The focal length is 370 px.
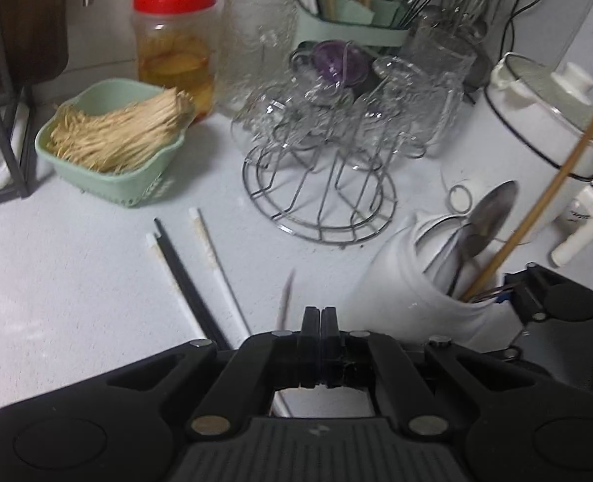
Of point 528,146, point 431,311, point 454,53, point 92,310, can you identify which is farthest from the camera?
point 454,53

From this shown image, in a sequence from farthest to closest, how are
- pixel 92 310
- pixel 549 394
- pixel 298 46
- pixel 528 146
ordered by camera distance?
pixel 298 46, pixel 528 146, pixel 92 310, pixel 549 394

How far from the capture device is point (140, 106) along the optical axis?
11.71 inches

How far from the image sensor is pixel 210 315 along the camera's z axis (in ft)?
0.941

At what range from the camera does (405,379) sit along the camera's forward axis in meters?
0.077

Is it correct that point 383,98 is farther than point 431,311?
Yes

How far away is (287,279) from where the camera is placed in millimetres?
321

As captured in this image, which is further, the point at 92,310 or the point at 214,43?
the point at 214,43

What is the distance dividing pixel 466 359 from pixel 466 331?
0.442 feet

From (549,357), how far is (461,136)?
31.5 centimetres

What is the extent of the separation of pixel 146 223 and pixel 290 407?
0.206 m

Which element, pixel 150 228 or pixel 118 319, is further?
pixel 150 228

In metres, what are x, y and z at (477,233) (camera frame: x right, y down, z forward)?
(0.109, -0.004, 0.204)

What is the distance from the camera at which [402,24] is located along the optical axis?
0.413 meters

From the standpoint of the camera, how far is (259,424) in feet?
0.199

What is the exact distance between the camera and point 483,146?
0.356 meters

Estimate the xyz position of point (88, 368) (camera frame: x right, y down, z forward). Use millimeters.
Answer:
(-160, 97, 237)

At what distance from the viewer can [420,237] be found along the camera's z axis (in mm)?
207

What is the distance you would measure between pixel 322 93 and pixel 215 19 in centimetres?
16.3

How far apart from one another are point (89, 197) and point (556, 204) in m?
0.498

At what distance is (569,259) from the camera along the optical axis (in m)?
0.368

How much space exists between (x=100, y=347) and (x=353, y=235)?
9.99 inches

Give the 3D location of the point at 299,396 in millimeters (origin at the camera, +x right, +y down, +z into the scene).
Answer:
(1, 117, 261)
